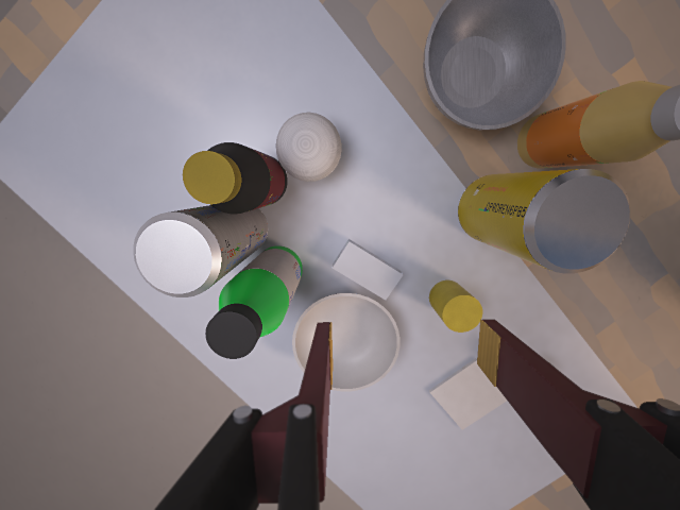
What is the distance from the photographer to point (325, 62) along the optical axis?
0.28 m

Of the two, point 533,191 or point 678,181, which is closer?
point 533,191

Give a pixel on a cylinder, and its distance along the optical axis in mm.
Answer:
(455, 306), 286 mm

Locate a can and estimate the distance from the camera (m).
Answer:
(196, 248), 0.184 m

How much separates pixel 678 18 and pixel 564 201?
0.830 feet

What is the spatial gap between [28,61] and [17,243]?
1.31 m

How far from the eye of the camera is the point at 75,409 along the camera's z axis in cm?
134.4

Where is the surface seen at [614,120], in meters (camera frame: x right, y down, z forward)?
(0.173, -0.085, 0.197)

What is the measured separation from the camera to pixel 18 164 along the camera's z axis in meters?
0.30

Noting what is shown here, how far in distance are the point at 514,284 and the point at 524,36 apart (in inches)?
8.89

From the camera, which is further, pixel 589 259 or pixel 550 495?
pixel 550 495

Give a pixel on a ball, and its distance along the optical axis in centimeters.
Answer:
[308, 147], 24.5 centimeters

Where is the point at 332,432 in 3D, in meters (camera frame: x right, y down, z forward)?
(-0.009, 0.211, 0.370)

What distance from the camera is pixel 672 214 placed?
313mm

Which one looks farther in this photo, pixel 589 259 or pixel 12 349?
pixel 12 349

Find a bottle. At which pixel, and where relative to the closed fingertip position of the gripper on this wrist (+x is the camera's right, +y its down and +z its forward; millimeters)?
[254, 302], offset (-84, -9, 61)

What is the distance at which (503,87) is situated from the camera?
28.2 centimetres

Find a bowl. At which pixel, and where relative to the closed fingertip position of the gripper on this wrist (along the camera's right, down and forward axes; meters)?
[353, 339], offset (-0.015, 0.052, 0.199)

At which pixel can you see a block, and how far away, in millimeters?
(367, 269), 309 millimeters

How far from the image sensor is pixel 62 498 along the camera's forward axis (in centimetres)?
145.1

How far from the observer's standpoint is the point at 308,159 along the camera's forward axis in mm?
249

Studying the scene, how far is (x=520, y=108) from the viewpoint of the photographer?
0.866 ft

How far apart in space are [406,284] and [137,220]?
28.1 cm
